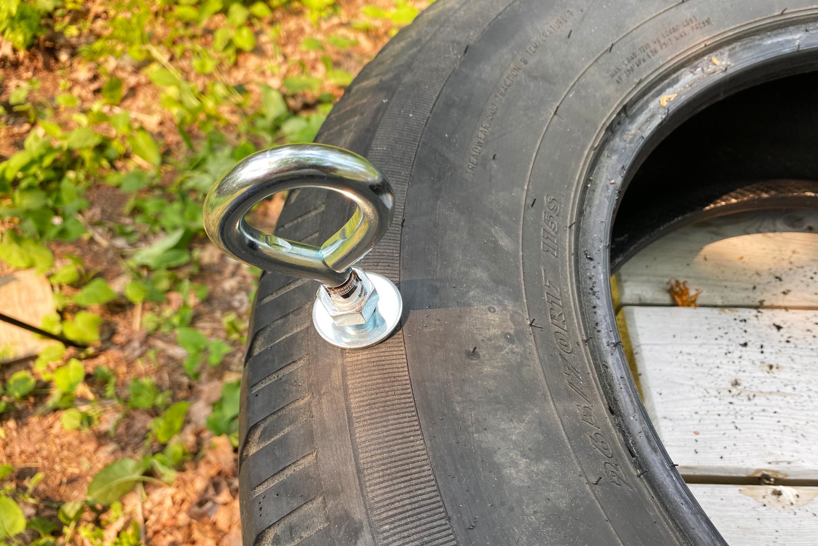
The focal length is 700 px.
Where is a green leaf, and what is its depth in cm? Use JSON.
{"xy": [115, 480], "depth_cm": 52.4}
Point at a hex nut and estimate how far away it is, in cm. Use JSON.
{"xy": [351, 304], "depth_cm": 33.4}
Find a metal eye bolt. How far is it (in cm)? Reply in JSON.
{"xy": [330, 262], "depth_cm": 30.5}
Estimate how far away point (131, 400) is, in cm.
57.5
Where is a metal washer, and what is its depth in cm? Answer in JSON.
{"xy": [371, 327], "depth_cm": 34.7}
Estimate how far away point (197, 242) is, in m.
0.658
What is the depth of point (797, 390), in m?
0.464
